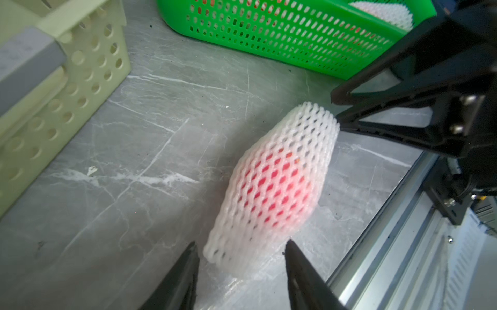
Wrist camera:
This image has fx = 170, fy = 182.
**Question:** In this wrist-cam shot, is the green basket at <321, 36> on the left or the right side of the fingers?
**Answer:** right

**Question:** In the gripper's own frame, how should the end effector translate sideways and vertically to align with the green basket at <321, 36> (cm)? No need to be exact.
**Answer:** 10 to the right and 11 up

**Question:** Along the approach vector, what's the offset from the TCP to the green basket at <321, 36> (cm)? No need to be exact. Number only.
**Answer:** 19

